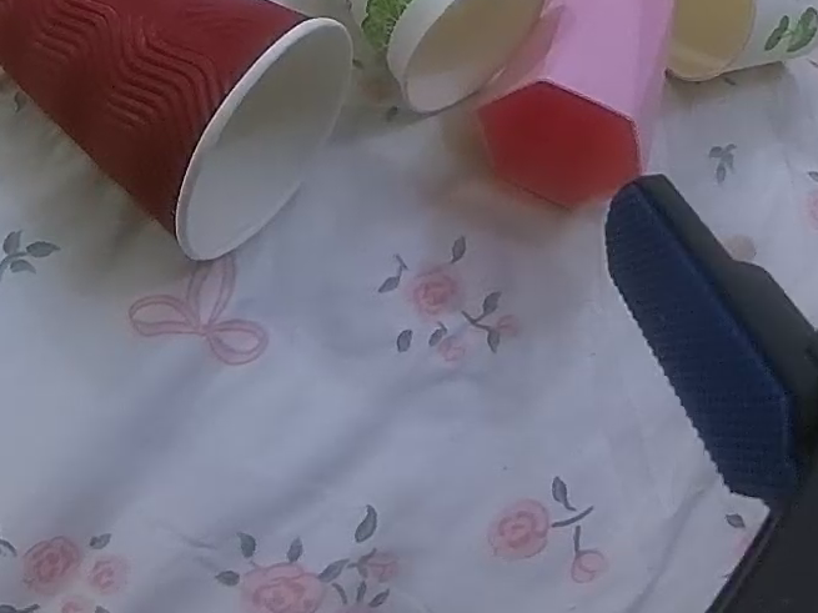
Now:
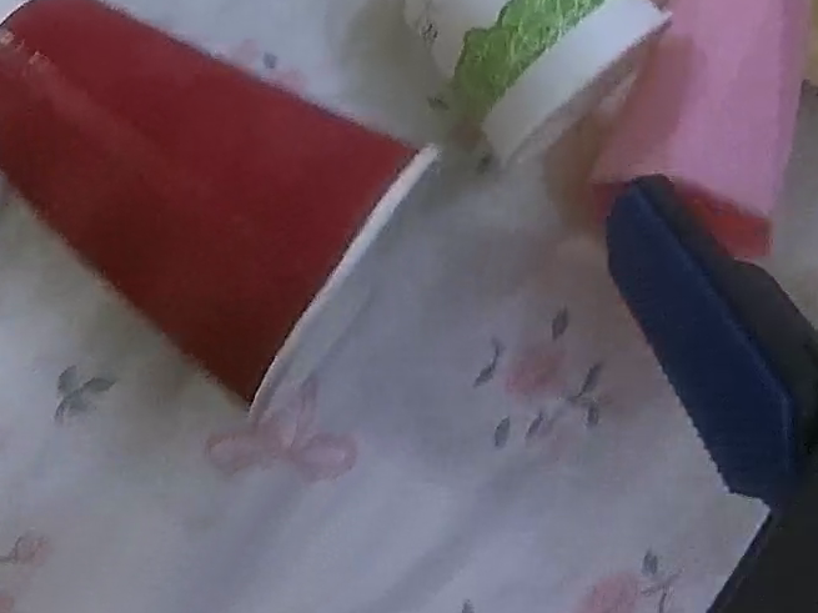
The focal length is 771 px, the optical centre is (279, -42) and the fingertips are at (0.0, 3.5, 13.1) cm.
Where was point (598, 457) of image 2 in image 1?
[498, 379]
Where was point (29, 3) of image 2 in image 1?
out of view
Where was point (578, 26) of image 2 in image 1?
out of view
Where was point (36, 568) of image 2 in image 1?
out of view
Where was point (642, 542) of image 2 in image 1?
[549, 469]
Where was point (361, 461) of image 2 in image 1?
[270, 349]
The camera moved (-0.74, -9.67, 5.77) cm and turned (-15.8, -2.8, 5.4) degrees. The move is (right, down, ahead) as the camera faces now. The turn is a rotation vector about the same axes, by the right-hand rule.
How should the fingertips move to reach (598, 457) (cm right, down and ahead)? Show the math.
Same point in image 1: (498, 379)
Lens distortion: too large to triangulate
Depth by eye ≈ 20.1 cm
Right of the camera ≈ 10.7 cm
Down from the camera ≈ 16.7 cm
From the fingertips = (right, down, depth) − fingertips = (10.7, 16.7, 20.1) − (0.0, 3.5, 13.1) = (10.7, 13.2, 7.0) cm
Would closing now pinch that exact spot? no
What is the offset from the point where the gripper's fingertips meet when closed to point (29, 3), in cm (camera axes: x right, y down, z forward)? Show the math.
Same point in image 1: out of view, so can't triangulate
Depth by eye ≈ 21.6 cm
Right of the camera ≈ -7.3 cm
Down from the camera ≈ 1.3 cm
From the fingertips = (right, down, depth) − fingertips = (-7.3, 1.3, 21.6) − (0.0, 3.5, 13.1) = (-7.3, -2.2, 8.5) cm
Would closing now pinch that exact spot? no
